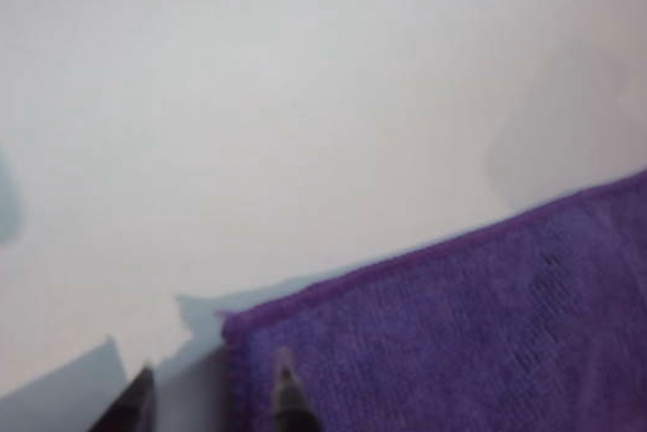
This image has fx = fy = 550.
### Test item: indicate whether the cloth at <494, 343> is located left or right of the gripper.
right

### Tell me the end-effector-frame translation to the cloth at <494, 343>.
right by 2.9 inches; down by 1.7 inches; forward by 2.0 inches

